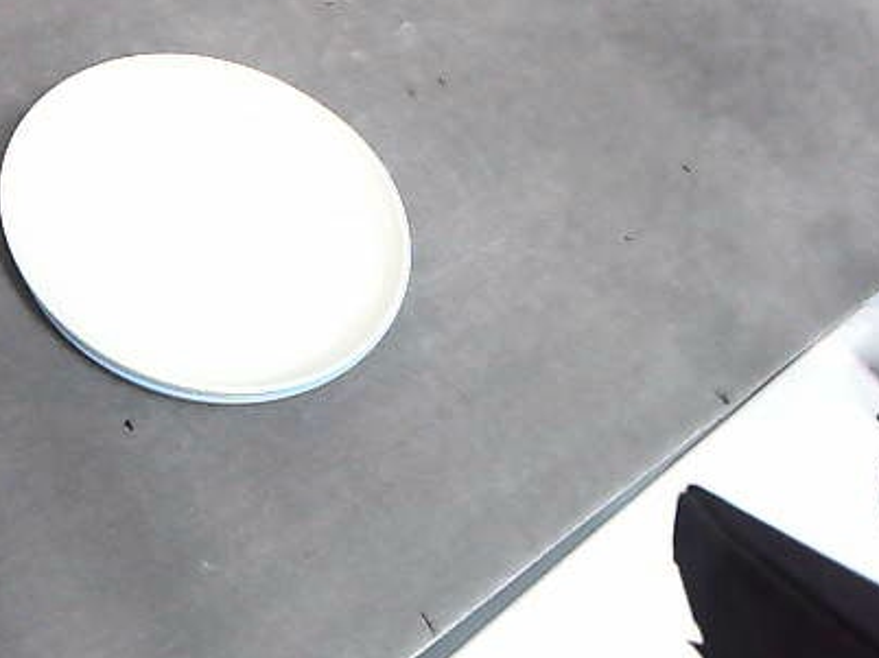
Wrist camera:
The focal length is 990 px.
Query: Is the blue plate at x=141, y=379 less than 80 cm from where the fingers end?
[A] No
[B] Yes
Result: [B]
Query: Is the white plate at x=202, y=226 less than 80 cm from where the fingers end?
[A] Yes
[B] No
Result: [A]
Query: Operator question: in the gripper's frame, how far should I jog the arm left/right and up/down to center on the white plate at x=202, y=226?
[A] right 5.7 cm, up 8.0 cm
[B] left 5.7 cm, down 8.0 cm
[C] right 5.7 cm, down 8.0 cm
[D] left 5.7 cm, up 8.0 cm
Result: [B]
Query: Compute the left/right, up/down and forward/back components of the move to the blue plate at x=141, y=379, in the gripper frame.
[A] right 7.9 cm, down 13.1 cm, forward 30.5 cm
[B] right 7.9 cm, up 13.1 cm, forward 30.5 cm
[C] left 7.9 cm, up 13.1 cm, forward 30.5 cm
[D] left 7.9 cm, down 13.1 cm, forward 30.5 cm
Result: [D]
